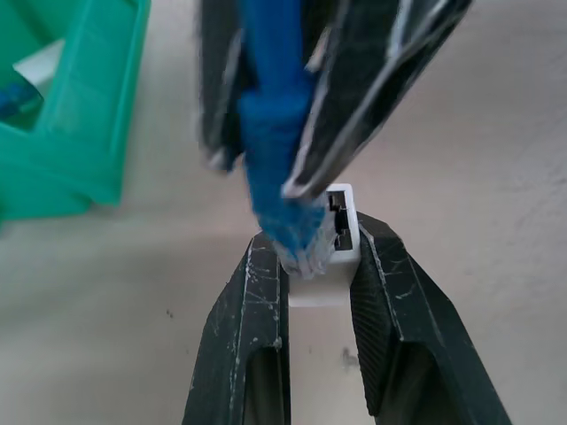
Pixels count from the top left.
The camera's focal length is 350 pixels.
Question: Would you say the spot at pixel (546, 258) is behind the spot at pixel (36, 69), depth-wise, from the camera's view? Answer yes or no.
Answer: no

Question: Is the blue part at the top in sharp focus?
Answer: No, the blue part at the top is blurry.

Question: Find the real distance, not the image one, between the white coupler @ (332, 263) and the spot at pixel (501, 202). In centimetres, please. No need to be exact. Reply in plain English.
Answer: roughly 9 centimeters

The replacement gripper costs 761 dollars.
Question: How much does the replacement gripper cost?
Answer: The replacement gripper costs 761 dollars.

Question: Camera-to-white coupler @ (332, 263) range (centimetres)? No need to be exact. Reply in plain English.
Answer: The camera is 8 centimeters from the white coupler @ (332, 263).

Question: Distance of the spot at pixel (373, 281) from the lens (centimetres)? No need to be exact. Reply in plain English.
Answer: Roughly 7 centimeters.

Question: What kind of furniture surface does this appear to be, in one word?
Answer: Table

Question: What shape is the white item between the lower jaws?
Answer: Small and boxy

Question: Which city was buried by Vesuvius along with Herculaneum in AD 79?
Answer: Pompeii was buried along with Herculaneum.

